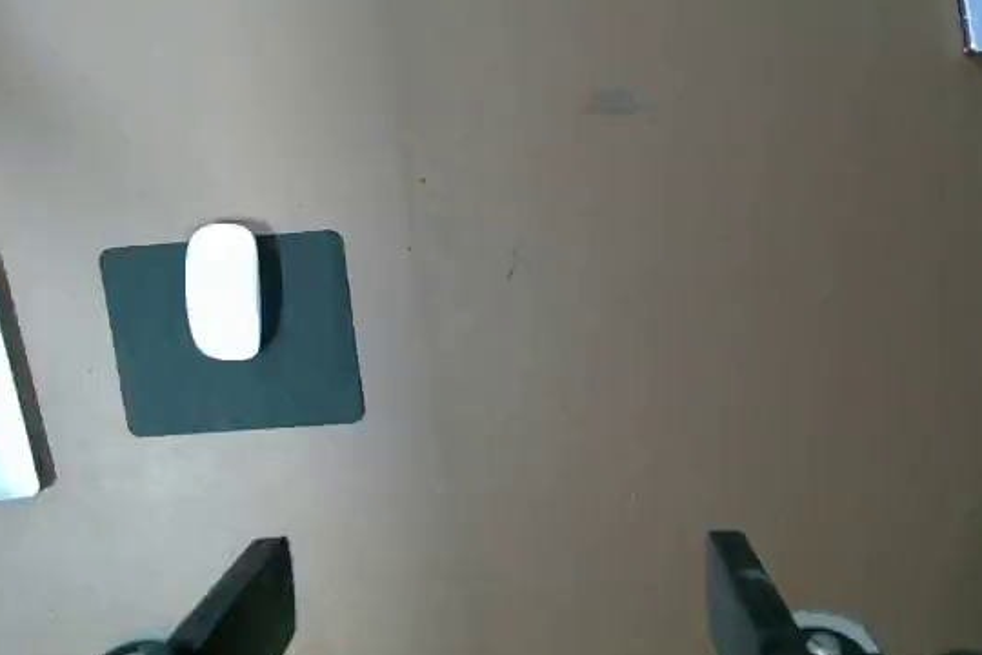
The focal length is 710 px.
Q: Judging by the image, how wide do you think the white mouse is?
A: 60 millimeters
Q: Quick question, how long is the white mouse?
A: 111 millimeters
